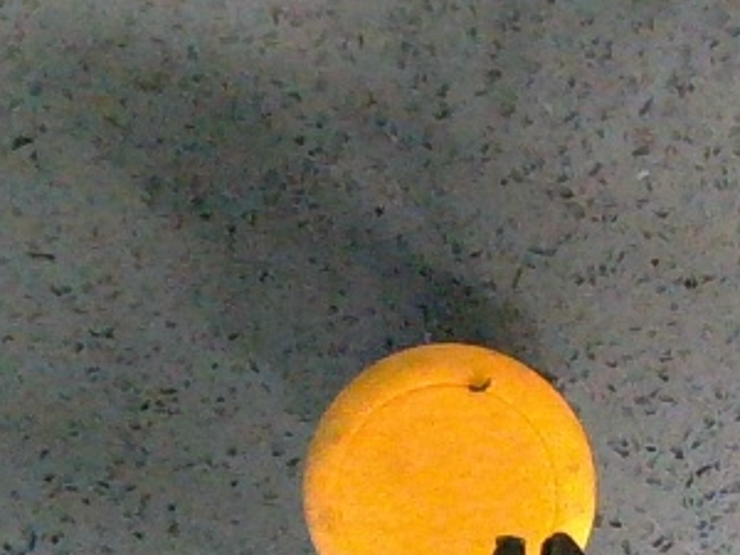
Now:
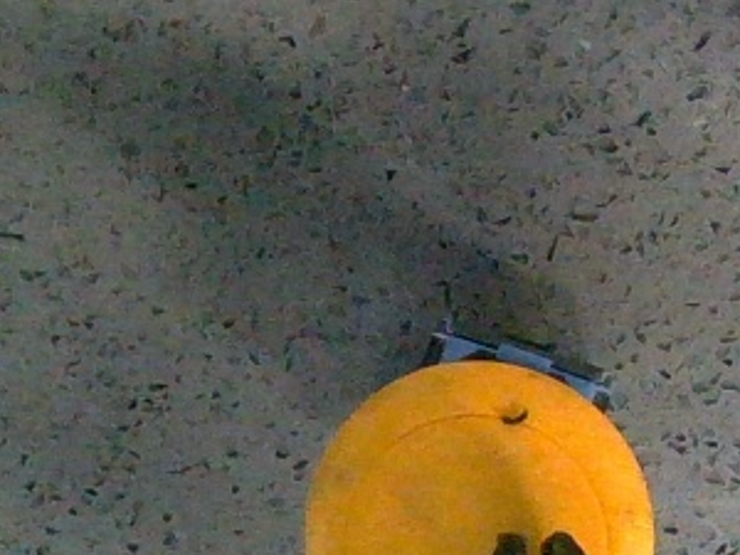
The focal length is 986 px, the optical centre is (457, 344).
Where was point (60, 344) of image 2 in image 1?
[82, 352]
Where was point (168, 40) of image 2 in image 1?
[190, 92]
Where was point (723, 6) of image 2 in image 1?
[663, 78]
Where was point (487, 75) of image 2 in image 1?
[464, 129]
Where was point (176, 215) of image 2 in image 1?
[191, 242]
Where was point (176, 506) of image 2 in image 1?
[180, 498]
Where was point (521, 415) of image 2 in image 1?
[485, 384]
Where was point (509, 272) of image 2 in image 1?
[479, 297]
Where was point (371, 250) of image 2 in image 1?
[360, 276]
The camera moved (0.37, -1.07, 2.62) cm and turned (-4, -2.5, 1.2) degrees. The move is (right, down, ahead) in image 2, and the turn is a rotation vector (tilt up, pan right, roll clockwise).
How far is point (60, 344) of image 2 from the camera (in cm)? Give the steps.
Same point in image 1: (82, 352)
Lens distortion: small
With the camera's turn undone = (82, 352) rotated by (4, 2.5, -1.2) degrees = (129, 291)
Shift in x = 129 - 60 = 69 px
Pixels from centre = 129 - 457 = -328 px
Depth = (focal length * move right - pixels from centre * move ahead) / shift = (986 * 0.37 - (-328) * 2.62) / 69 = (364.82 - (-859.36)) / 69 = 1224.18 / 69 = 17.7 cm
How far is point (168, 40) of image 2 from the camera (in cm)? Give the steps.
Same point in image 1: (190, 92)
Lens distortion: small
With the camera's turn undone = (190, 92) rotated by (4, 2.5, -1.2) degrees = (225, 26)
Shift in x = 225 - 168 = 57 px
Pixels from centre = 225 - 457 = -232 px
Depth = (focal length * move right - pixels from centre * move ahead) / shift = (986 * 0.37 - (-232) * 2.62) / 57 = (364.82 - (-607.84)) / 57 = 972.66 / 57 = 17.1 cm
